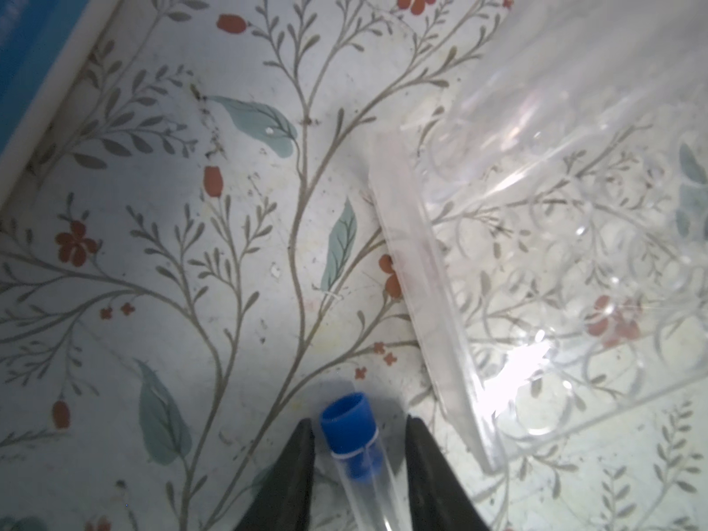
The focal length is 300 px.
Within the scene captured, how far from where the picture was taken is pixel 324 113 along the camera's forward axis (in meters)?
0.10

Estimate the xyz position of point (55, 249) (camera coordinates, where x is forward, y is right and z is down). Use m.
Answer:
(0.098, -0.096, -0.005)

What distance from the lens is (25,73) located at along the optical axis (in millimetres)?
80

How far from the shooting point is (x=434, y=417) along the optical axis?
0.328 feet

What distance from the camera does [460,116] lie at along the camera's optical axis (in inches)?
4.04

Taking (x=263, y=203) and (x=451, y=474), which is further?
(x=263, y=203)

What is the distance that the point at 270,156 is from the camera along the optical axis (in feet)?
0.33

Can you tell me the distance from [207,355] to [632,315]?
0.15 metres

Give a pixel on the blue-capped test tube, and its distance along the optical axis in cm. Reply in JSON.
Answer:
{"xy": [363, 477], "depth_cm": 9.5}

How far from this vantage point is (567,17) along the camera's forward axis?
0.342 feet

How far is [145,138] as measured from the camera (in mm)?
100

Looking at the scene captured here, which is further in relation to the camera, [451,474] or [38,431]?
[38,431]

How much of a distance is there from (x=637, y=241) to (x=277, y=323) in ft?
0.42

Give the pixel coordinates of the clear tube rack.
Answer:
(577, 230)

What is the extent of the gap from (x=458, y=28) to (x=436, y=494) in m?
0.13

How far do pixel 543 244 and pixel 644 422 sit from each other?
0.07 metres

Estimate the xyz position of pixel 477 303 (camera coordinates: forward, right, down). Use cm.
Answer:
(10.1, 4.2, 1.2)

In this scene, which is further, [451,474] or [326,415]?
[326,415]

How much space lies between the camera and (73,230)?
0.322ft
